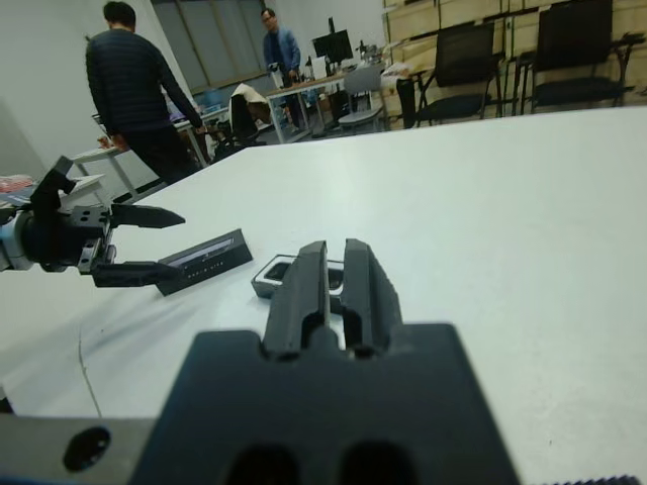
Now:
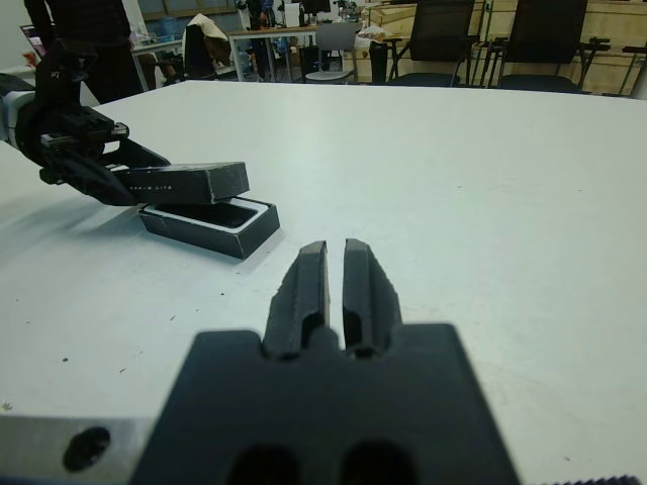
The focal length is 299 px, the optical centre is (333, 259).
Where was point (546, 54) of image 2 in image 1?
[578, 57]
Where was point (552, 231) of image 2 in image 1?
[633, 266]
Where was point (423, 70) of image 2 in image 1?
[451, 94]
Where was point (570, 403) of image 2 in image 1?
out of view
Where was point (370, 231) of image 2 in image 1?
[451, 282]
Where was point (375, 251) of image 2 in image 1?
[461, 301]
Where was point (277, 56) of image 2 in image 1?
[308, 105]
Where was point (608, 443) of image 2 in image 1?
out of view
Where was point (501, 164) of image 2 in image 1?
[565, 198]
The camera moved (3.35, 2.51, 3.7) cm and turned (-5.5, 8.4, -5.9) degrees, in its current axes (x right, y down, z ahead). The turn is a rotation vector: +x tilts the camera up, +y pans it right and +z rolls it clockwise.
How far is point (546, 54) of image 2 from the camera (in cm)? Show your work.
Same point in image 1: (578, 57)
Lens distortion: too large to triangulate
Estimated depth ~ 204.4 cm
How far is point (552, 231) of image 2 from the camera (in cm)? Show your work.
Same point in image 1: (633, 266)
Lens distortion: small
With the camera's turn undone = (633, 266) rotated by (5.5, -8.4, 5.9) degrees = (555, 263)
Disparity in y = 263 - 231 = 32 px
Pixels from centre = 263 - 259 = 4 px
Depth = (focal length * move down - pixels from centre * move ahead) / disparity = (299 * 2.51 - 4 * 3.7) / 32 = (750.49 - 14.8) / 32 = 735.69 / 32 = 23.0 cm
